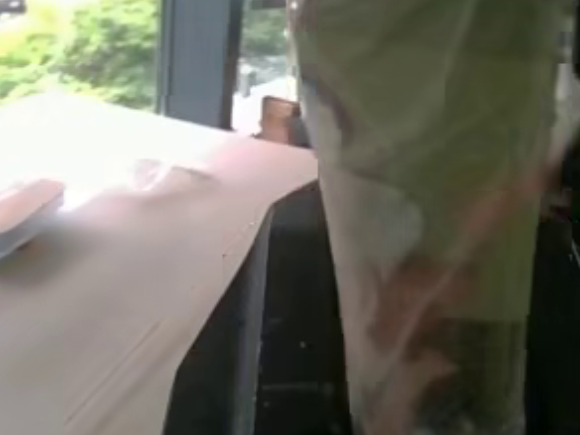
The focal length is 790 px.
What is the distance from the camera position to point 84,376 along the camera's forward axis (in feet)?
1.55

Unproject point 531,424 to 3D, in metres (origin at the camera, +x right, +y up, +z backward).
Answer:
(0.018, -0.016, -0.060)

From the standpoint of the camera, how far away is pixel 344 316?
61 mm

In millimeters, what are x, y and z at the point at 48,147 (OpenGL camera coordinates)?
(-252, 74, -826)

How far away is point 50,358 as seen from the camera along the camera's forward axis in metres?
0.49

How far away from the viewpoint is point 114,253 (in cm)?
61.9

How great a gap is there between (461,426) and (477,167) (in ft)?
0.06

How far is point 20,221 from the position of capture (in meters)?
0.62

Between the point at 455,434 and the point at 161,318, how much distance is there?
1.616 ft

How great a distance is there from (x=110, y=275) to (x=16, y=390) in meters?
0.14

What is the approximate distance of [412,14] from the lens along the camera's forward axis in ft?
0.18

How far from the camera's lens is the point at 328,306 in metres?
0.07

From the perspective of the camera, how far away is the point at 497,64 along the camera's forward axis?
5.6 centimetres

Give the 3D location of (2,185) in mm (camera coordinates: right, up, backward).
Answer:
(-251, 29, -694)

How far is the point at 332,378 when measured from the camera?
0.06 metres
